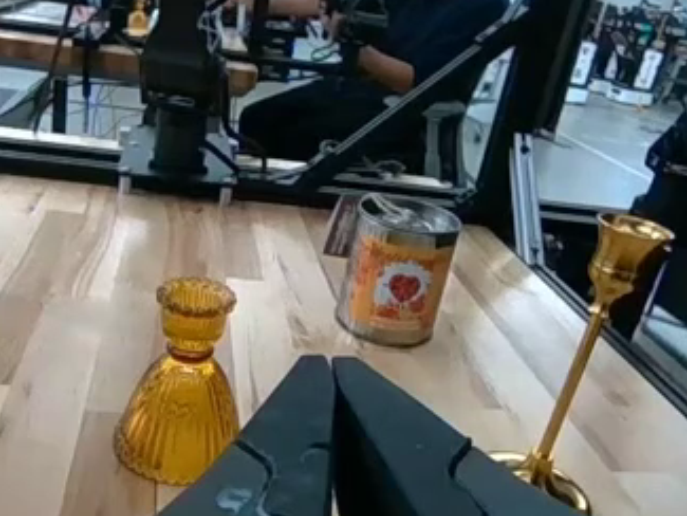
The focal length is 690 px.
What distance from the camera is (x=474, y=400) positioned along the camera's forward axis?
470 mm

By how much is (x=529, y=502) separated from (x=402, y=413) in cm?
2.2

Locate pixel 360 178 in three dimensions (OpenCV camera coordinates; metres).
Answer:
(0.018, -0.094, 0.828)

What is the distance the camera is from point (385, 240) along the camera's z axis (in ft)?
1.613

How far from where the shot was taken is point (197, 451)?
0.339 m

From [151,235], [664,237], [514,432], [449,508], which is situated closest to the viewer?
[449,508]

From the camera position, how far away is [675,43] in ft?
11.449

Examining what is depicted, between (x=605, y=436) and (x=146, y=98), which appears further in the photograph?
(x=146, y=98)

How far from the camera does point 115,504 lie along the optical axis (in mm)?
314

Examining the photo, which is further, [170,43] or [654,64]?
[654,64]

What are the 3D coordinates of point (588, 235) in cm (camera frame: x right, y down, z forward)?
(29.2, -2.6, 86.0)

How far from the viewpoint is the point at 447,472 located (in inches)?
2.72

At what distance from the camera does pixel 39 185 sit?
2.255 ft

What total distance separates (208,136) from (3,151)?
22.8 centimetres

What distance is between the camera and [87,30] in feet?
5.529

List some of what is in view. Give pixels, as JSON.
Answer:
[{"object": "person", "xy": [415, 5]}]

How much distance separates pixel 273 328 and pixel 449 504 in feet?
1.475

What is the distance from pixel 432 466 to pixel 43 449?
32.3cm
